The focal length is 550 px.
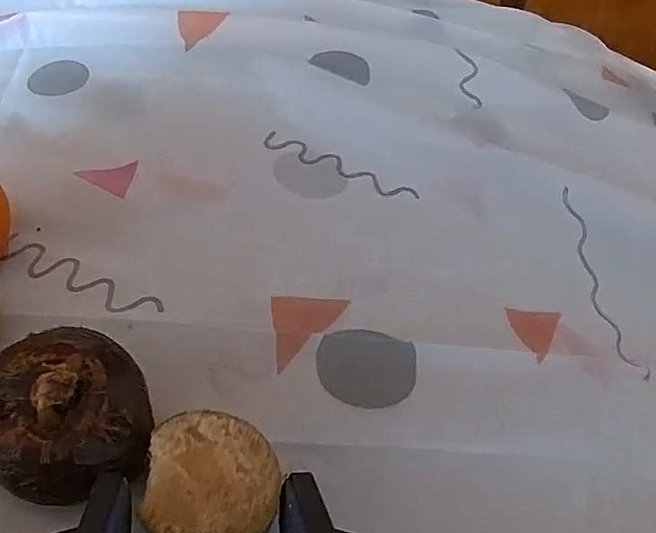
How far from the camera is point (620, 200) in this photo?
200 mm

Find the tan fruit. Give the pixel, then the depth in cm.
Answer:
(209, 487), 10.2 cm

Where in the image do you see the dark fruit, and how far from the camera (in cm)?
(56, 425), 10.6 cm

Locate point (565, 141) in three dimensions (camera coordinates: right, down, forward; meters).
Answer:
(0.121, -0.064, 0.255)

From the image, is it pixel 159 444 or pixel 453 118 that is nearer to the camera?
pixel 159 444

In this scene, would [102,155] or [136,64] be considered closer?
[102,155]

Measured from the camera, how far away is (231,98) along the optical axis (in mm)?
243

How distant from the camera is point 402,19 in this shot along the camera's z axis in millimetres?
322

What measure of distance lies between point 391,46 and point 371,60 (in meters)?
0.014

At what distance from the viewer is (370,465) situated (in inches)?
5.40

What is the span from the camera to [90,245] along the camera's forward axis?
17.2 centimetres

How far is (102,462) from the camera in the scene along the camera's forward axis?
10.7 cm

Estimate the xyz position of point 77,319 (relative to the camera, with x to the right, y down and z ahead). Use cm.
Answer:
(-7.4, 1.5, 15.1)

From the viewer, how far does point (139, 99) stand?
23.3cm

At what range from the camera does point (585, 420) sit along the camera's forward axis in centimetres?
16.0

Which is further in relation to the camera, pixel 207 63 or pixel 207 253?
pixel 207 63

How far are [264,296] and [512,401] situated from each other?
0.274 ft

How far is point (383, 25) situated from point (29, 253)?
24.9cm

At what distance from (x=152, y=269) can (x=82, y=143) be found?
0.258 feet
